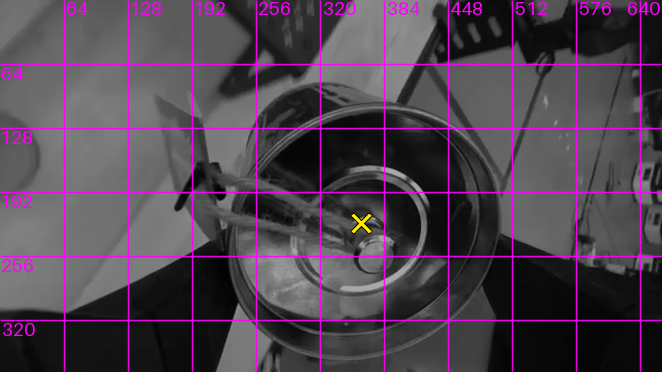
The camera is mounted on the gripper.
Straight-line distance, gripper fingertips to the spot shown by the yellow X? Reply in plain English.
That's about 1.7 cm.
